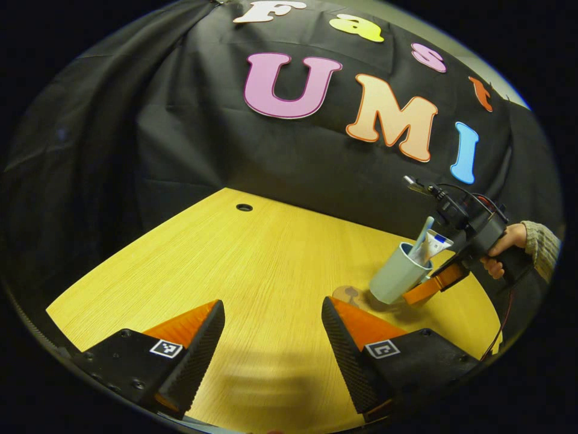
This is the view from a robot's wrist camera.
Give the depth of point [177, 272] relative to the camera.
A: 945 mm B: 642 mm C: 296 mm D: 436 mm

C

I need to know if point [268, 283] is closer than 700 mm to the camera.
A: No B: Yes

B

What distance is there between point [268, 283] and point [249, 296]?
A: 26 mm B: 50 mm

B

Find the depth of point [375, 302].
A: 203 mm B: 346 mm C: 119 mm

B

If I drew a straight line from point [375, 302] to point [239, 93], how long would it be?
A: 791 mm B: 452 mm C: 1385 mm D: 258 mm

A

